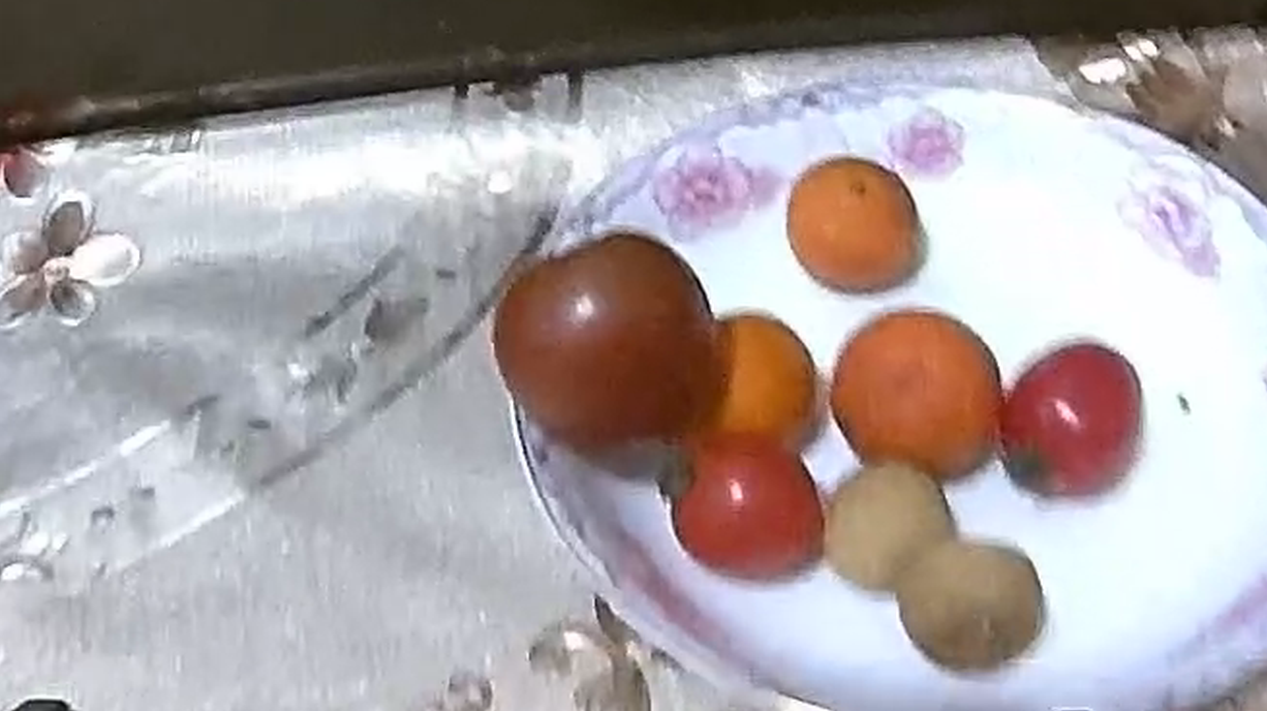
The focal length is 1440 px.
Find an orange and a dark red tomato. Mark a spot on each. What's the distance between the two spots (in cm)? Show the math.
Orange: at (913, 374), depth ≈ 28.0 cm
Dark red tomato: at (1076, 409), depth ≈ 27.6 cm
Gap across the image ≈ 3.4 cm
Depth gap = 28.0 − 27.6 = 0.4 cm
Straight-line distance = √(gap across the image² + depth gap²) = √(3.4² + 0.4²) = 3.4 cm
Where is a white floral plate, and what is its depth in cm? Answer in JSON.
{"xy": [1064, 217], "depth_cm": 33.3}
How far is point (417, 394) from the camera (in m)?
0.333
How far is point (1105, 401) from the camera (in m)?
0.276
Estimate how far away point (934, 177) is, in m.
0.345
